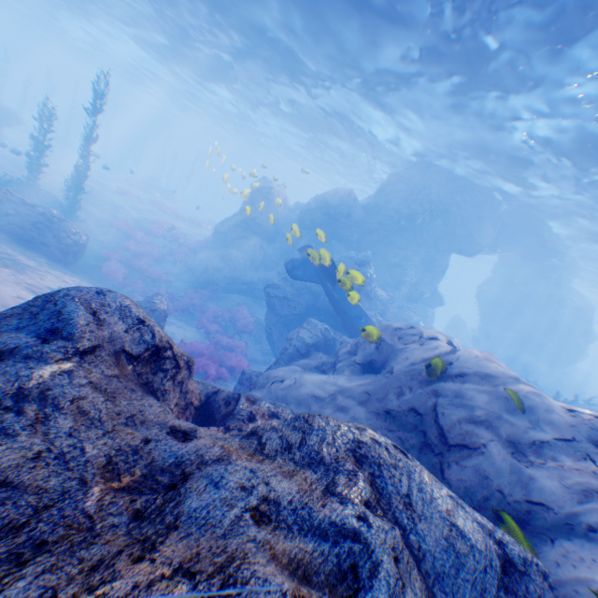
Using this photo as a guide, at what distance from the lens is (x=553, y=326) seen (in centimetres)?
2867

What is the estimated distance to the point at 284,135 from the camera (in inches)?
1328

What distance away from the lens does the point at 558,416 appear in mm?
4680

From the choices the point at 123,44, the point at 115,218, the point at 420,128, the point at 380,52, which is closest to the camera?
the point at 380,52

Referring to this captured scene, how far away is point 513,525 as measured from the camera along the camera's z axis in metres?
3.45

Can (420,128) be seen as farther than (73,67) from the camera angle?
No

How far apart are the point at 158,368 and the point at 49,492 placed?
1606 millimetres

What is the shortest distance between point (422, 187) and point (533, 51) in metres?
12.0

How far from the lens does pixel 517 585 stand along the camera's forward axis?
2.35 metres

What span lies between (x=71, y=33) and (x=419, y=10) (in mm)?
44677

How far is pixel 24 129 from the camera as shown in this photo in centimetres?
3978

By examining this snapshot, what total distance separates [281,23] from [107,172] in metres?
33.5

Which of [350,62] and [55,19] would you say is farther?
[55,19]

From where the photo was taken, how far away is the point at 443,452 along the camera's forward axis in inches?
184

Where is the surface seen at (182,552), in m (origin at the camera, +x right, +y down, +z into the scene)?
(-0.57, 1.24, 1.46)

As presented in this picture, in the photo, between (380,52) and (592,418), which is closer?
(592,418)

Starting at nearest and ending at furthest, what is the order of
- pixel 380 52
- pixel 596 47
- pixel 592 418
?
pixel 592 418 → pixel 596 47 → pixel 380 52

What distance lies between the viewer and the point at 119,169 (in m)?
45.8

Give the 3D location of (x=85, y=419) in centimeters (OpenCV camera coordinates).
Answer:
(-150, 85, 211)

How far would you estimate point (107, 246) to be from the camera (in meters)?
18.9

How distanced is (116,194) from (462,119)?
2758cm

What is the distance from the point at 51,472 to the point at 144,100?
77494mm

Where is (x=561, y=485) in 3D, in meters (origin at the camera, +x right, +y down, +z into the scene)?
(3.30, 2.35, 3.76)
